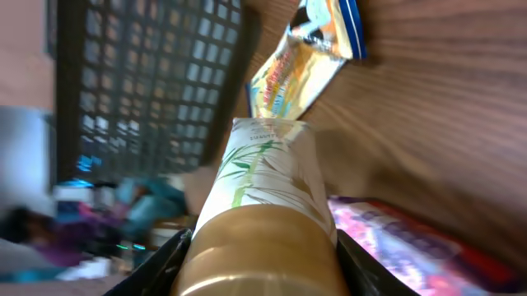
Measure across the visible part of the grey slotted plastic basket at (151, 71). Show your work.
Real span ≈ 27.0 cm
Opposite edges: (56, 91), (238, 91)
Span in pixels = 238 - 56 = 182 px
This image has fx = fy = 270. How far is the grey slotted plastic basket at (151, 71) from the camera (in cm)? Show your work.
Depth = focal length * real span / span in pixels = 270 * 27.0 / 182 = 40.1 cm
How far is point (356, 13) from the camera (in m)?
0.246
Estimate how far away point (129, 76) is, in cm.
38.3
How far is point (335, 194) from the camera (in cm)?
28.7
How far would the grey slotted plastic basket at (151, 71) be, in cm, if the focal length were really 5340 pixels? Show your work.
Depth = focal length * real span / span in pixels = 5340 * 27.0 / 182 = 792.2 cm
